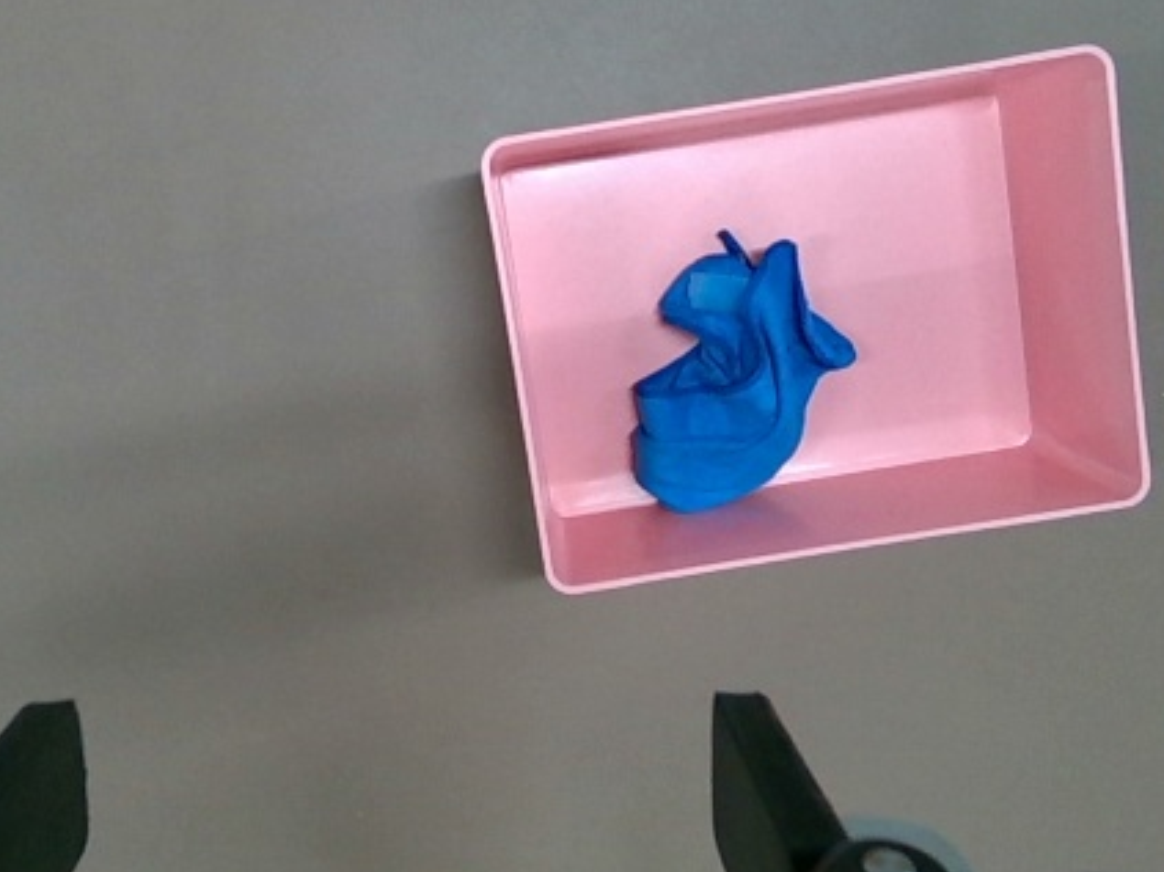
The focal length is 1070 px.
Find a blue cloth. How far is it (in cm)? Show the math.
Position in the image: (733, 380)
Edges: (650, 494), (799, 266)
Size in the image = √((799 − 650)² + (494 − 266)²) = 272 px
Physical size ≈ 15.9 cm
Distance = focal length × physical size ÷ size in the image = 1070 × 15.9 ÷ 272 = 62.5 cm
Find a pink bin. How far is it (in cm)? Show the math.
Position in the image: (821, 540)
Edges: (516, 369), (1133, 272)
Size in the image = √((1133 − 516)² + (369 − 272)²) = 625 px
Physical size ≈ 33.2 cm
Distance = focal length × physical size ÷ size in the image = 1070 × 33.2 ÷ 625 = 56.8 cm
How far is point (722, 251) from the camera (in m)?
0.633
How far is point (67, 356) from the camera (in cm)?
64.6
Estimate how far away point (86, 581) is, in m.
0.663
